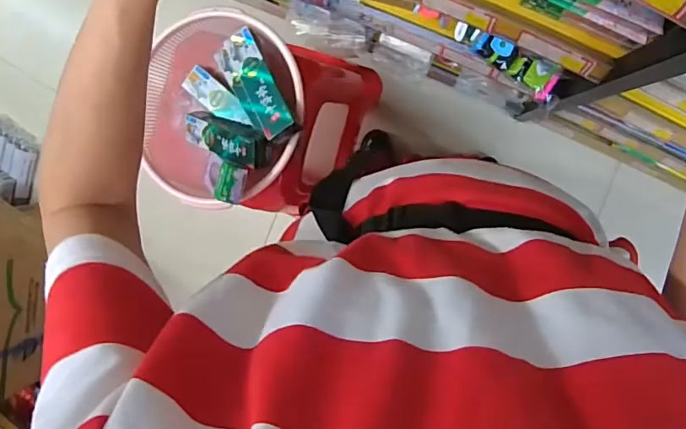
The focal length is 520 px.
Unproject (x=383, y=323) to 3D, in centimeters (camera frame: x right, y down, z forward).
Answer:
(1.9, 5.5, 25.6)

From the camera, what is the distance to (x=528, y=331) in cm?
24.8

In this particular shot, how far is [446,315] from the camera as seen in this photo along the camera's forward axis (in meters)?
0.262

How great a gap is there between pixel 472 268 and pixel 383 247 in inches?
2.27

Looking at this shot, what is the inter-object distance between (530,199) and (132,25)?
0.335 meters

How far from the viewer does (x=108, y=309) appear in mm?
245

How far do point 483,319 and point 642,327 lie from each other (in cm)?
9.1

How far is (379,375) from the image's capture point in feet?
0.743

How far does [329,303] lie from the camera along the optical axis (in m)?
0.270

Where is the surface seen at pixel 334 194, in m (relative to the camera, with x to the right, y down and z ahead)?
(-0.008, -0.018, 0.476)

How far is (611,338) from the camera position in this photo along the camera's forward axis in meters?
0.239

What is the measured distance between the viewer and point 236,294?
299 mm

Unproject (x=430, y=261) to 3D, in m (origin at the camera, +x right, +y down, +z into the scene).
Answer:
(0.053, 0.029, 0.313)

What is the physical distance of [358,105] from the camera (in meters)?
1.202

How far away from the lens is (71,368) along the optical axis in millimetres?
215
